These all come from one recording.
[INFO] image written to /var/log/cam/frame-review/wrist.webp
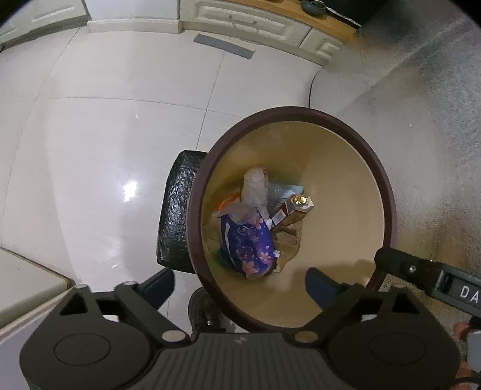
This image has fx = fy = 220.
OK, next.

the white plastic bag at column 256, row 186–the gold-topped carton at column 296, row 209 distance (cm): 8.4
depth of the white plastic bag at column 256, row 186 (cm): 37.7
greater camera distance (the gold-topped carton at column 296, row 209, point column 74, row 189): point column 74, row 189
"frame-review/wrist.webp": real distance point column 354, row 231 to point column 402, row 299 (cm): 24.0
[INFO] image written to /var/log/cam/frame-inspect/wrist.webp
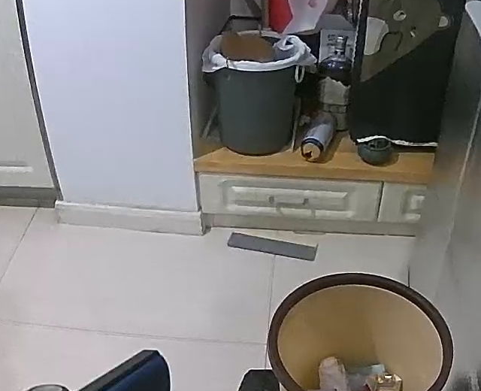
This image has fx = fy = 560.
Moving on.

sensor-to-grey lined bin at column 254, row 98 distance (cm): 137.3
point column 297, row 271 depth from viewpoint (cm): 149.2
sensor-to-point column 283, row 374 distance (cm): 66.3
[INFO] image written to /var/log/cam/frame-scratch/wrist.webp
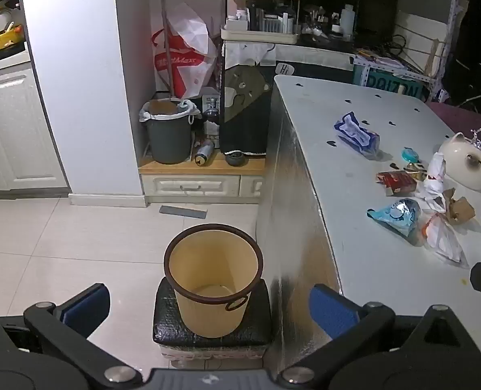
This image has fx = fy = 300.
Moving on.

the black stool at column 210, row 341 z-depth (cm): 82.9
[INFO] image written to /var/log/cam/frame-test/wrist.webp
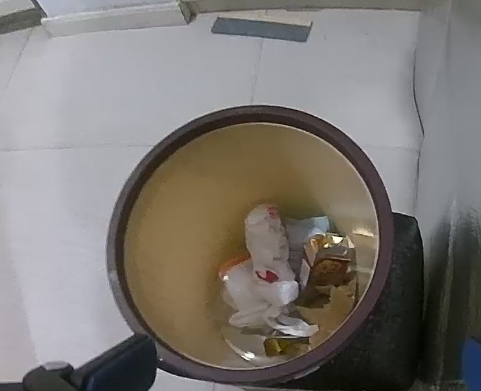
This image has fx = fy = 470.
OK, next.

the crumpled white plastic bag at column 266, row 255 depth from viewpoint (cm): 56.6
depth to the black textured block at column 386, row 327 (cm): 57.7
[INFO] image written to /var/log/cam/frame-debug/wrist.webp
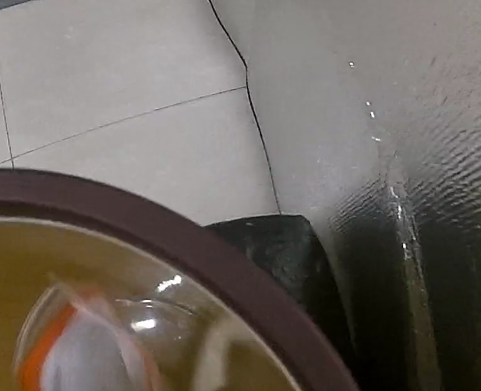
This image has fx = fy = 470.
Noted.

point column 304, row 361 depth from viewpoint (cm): 10.0
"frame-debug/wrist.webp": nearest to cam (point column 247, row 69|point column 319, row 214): point column 319, row 214
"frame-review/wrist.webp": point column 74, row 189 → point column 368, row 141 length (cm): 86.1
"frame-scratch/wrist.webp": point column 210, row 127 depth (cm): 149.6
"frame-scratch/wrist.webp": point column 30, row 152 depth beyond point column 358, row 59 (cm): 19.8
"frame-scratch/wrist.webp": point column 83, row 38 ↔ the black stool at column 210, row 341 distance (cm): 122.2
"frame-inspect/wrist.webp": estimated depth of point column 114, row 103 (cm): 141.0
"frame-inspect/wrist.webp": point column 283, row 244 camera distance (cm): 157.1
